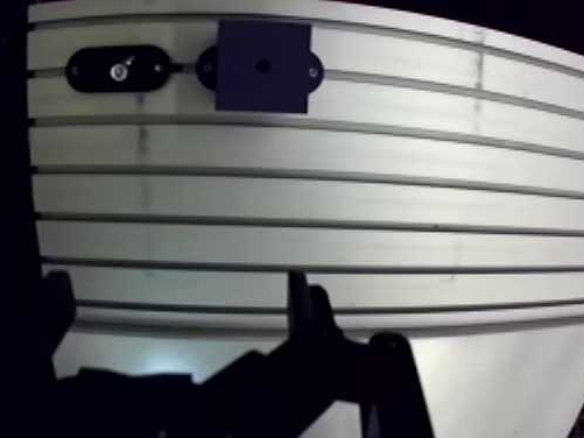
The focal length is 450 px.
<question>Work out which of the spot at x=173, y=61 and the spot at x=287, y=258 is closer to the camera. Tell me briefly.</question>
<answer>Closer: the spot at x=173, y=61</answer>
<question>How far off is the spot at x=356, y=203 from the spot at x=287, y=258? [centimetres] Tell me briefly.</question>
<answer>9.1 cm</answer>
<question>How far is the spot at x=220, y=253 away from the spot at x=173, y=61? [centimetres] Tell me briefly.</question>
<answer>About 19.9 cm, straight-line.</answer>
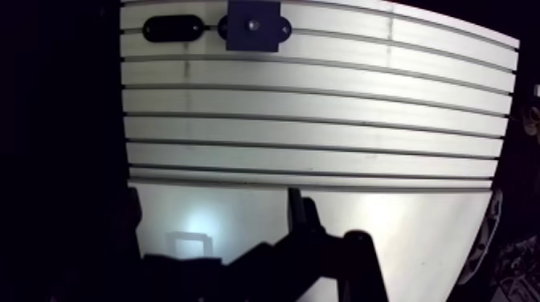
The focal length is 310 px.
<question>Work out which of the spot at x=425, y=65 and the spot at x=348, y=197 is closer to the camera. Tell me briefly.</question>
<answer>Closer: the spot at x=425, y=65</answer>
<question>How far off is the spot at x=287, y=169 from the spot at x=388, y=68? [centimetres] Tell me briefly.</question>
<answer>25.9 cm</answer>
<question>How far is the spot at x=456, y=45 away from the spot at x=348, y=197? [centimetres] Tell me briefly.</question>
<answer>About 36.8 cm, straight-line.</answer>
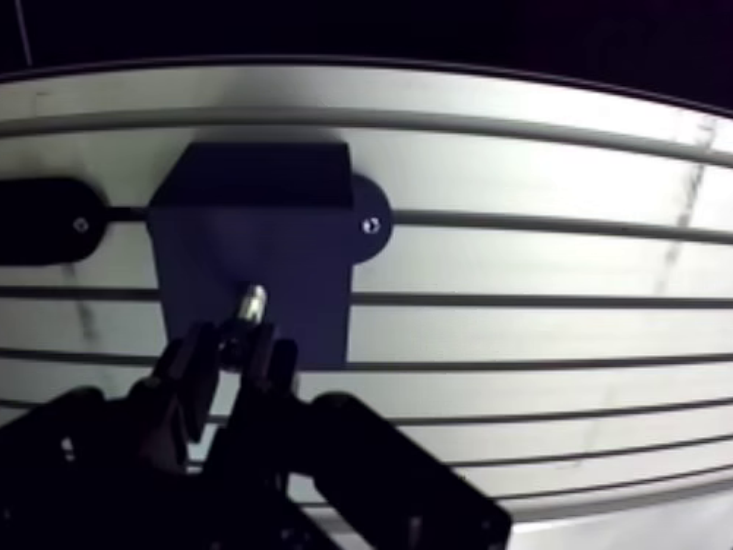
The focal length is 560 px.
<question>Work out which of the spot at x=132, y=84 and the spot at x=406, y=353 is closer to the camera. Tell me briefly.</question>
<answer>Closer: the spot at x=132, y=84</answer>
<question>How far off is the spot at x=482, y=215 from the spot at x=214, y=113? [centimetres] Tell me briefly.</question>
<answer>14.2 cm</answer>
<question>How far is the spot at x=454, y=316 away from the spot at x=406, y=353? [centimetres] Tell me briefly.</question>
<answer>About 3.6 cm, straight-line.</answer>
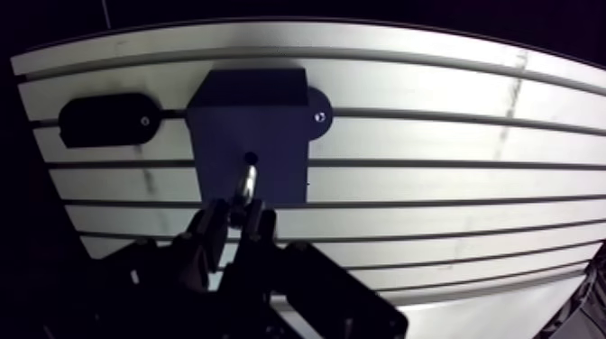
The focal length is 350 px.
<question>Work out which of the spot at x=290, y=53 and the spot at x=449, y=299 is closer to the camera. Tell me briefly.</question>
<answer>Closer: the spot at x=290, y=53</answer>
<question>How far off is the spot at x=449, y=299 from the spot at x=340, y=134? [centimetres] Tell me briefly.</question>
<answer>32.1 cm</answer>
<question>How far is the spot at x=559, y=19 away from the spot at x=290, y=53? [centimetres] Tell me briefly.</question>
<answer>About 25.0 cm, straight-line.</answer>
